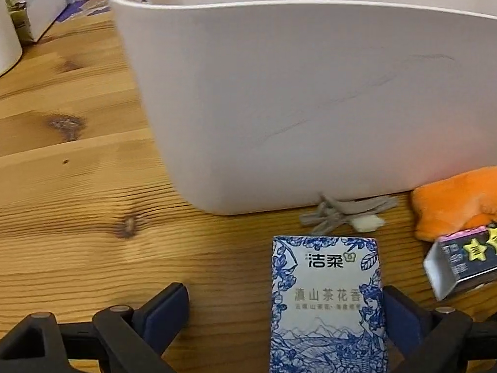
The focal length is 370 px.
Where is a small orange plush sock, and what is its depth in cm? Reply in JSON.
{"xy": [483, 195], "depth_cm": 15.0}
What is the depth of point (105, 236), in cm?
17.4
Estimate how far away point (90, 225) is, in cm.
17.7
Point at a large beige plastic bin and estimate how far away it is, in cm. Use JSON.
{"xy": [303, 52], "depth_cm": 10.0}
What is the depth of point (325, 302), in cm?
13.4
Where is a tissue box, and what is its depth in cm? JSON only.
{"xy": [328, 337], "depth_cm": 12.6}
